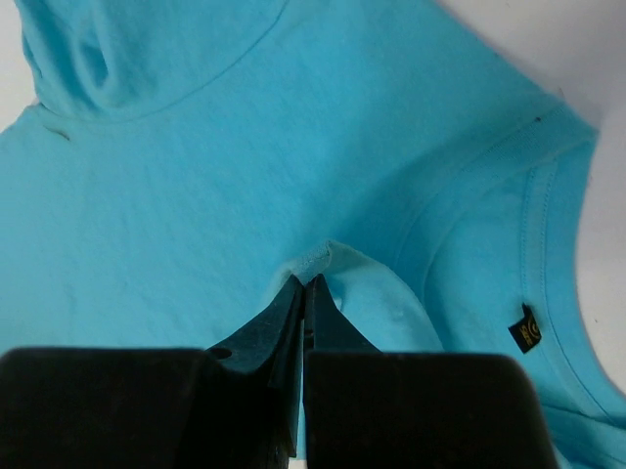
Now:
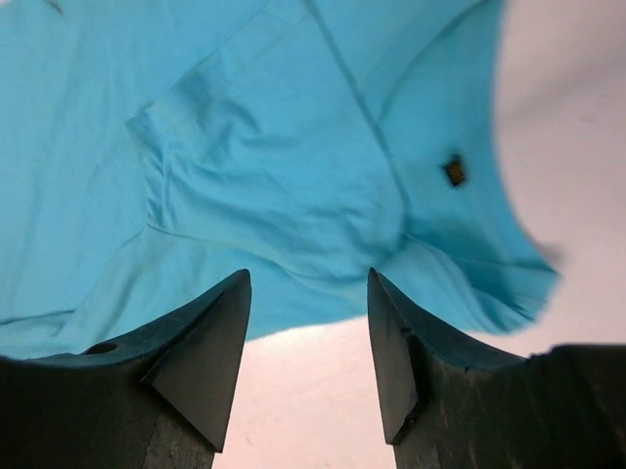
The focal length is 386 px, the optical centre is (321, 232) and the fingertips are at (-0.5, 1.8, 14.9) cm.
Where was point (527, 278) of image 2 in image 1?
[620, 440]
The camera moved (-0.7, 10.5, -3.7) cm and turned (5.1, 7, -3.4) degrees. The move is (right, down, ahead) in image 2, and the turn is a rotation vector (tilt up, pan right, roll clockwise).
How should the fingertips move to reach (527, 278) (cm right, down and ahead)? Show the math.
In image 1: (620, 440)
Lens distortion: small
With the camera's turn undone = (620, 440) rotated by (-5.1, -7, 3.4) degrees = (551, 483)
Parallax in y = 483 - 278 = 205 px
Pixels from centre = 483 - 232 = 251 px
Depth = (focal length × move down - pixels from centre × move ahead) / parallax = (386 × 10.5 - 251 × (-3.7)) / 205 = (4053 - (-928.7)) / 205 = 4981.7 / 205 = 24.3 cm
Right of the camera = (x - centre x) × depth / focal length = (527 - 321) × 24.3 / 386 = 13.0 cm
Down from the camera = (y - centre y) × depth / focal length = (278 - 232) × 24.3 / 386 = 2.9 cm
From the fingertips = (right, down, depth) - fingertips = (13.0, 2.9, 24.3) - (-0.5, 1.8, 14.9) = (13.5, 1.1, 9.4) cm
Would closing now pinch that exact spot? no
